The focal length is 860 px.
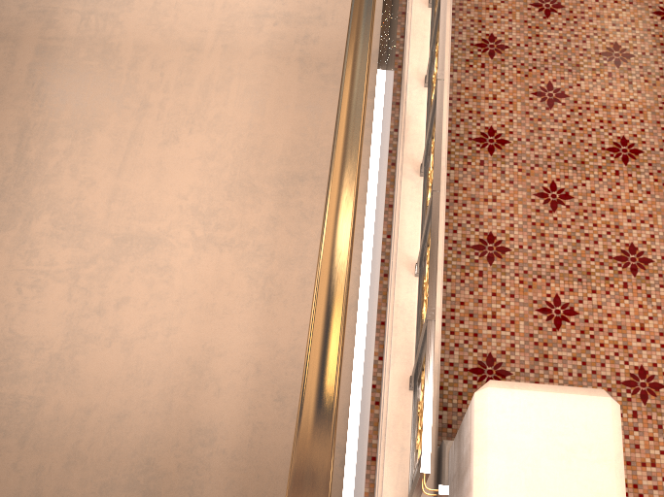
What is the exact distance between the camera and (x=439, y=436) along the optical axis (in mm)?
3044

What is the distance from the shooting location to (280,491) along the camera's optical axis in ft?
19.3

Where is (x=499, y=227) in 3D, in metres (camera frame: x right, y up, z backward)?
(0.68, 0.08, -3.51)

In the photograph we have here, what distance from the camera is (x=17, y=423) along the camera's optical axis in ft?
20.1

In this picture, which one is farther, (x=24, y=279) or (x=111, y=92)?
(x=111, y=92)

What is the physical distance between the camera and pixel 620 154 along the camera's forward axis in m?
3.70

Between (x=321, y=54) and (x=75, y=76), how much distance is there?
2.22 meters

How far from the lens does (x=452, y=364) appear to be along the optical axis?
3.19 metres

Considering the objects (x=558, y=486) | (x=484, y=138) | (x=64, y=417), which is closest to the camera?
(x=558, y=486)

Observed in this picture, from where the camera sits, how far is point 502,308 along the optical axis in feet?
10.9

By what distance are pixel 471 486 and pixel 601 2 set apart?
2804 mm

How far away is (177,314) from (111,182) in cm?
140

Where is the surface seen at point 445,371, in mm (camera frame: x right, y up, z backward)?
(425, -460, -3175)

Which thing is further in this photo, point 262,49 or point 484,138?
point 262,49

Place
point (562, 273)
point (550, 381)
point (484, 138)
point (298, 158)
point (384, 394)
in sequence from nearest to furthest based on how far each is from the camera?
point (384, 394) < point (550, 381) < point (562, 273) < point (484, 138) < point (298, 158)

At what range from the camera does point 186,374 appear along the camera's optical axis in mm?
6350

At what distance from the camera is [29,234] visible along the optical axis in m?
6.97

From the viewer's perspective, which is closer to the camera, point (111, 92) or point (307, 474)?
point (307, 474)

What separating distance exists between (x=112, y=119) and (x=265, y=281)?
83.4 inches

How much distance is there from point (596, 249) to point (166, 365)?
383 centimetres

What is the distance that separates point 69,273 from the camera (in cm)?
679

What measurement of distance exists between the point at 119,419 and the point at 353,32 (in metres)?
3.62

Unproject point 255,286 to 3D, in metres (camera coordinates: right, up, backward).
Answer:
(-0.60, -0.31, -6.74)
